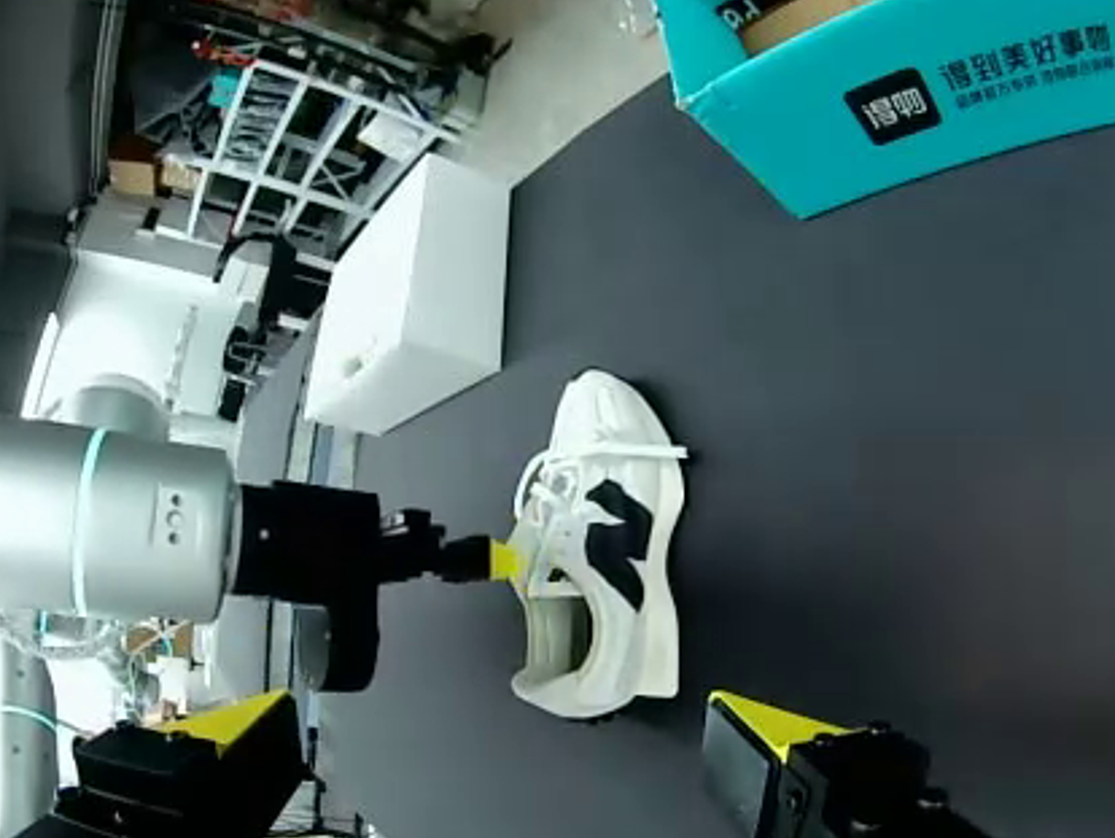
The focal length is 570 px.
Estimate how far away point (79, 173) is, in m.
3.21
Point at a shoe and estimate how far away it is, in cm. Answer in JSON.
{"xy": [599, 505], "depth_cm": 42.0}
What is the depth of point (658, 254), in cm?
49.8
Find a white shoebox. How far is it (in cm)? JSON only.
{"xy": [413, 319], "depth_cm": 62.0}
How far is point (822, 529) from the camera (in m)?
0.34
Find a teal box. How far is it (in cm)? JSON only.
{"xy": [884, 109], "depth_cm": 23.1}
